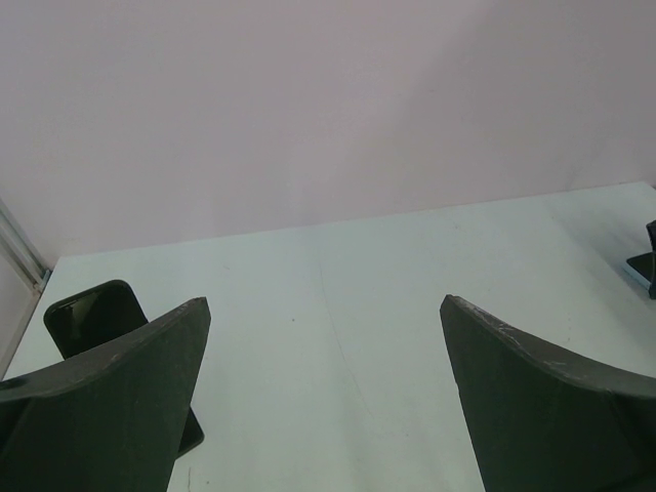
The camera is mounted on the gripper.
What's the lateral misalignment of the dark phone stand at x=192, y=435 relative to the jaws? Measure in cm.
Answer: 15.2 cm left
remaining TCP advance to the black phone at x=94, y=317? Measure in cm.
Answer: 10.5 cm
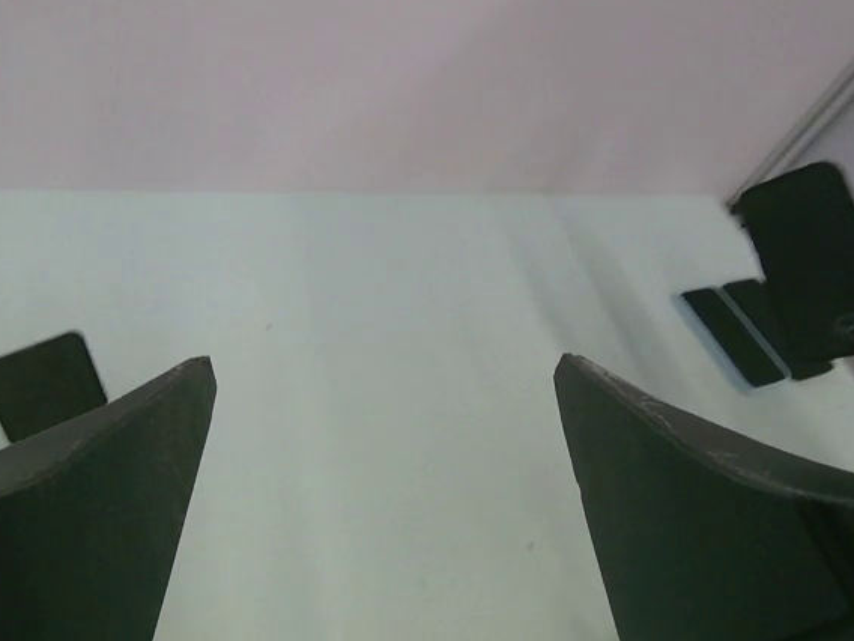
What's the lateral misalignment of the dark notched plate at x=44, y=384 relative to the jaws? Measure in cm.
Answer: 24.2 cm left
remaining TCP advance to the dark notched plate at x=44, y=384? Measure in cm.
Answer: 12.8 cm
